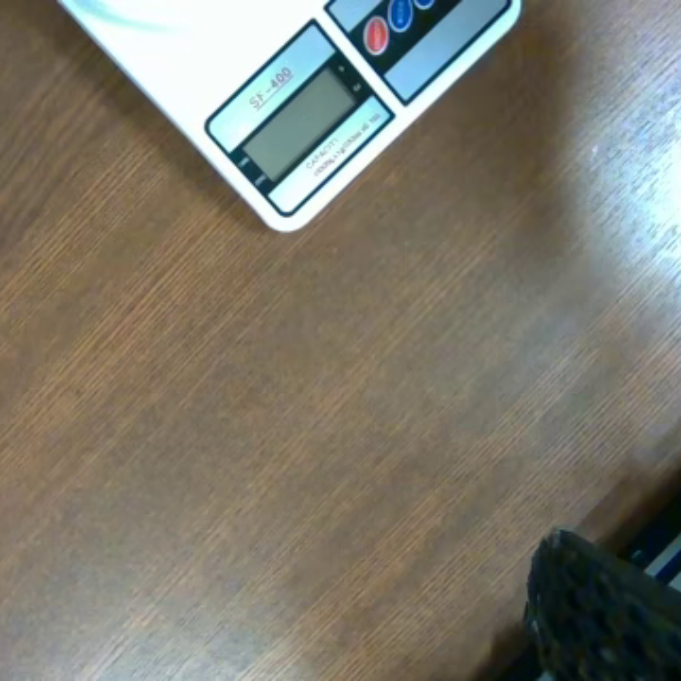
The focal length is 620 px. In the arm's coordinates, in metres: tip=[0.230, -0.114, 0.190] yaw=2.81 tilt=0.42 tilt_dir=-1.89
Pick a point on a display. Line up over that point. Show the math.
Display: pixel (284, 140)
Spot straight below the gripper: (253, 396)
Offset right in the image: about 0.012 m
Offset up in the image: about 0.116 m
Image right, in the arm's axes = (cos(yaw), sin(yaw)) = (cos(2.81), sin(2.81)) = (-0.946, 0.326)
Image up, in the arm's axes = (-sin(yaw), cos(yaw)) = (-0.326, -0.946)
Move = offset right * image right + offset up * image up = 0.012 * (-0.946, 0.326) + 0.116 * (-0.326, -0.946) = (-0.049, -0.106) m
Goal = tip + move = (0.230, -0.114) + (-0.049, -0.106) = (0.181, -0.220) m
Distance to move = sqrt((-0.049)^2 + (-0.106)^2) = 0.117 m
Lined up to begin with (within 0.02 m)? 0.117 >= 0.02, so no
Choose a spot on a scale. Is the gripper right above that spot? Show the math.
Scale: pixel (288, 82)
Spot straight below the gripper: (253, 396)
Offset right in the image: about 0.013 m
Offset up in the image: about 0.141 m
Image right, in the arm's axes = (cos(yaw), sin(yaw)) = (cos(2.81), sin(2.81)) = (-0.946, 0.326)
Image up, in the arm's axes = (-sin(yaw), cos(yaw)) = (-0.326, -0.946)
Move = offset right * image right + offset up * image up = 0.013 * (-0.946, 0.326) + 0.141 * (-0.326, -0.946) = (-0.058, -0.129) m
Goal = tip + move = (0.230, -0.114) + (-0.058, -0.129) = (0.172, -0.243) m
Distance to move = sqrt((-0.058)^2 + (-0.129)^2) = 0.141 m
Lined up (within 0.02 m)? 0.141 >= 0.02, so no
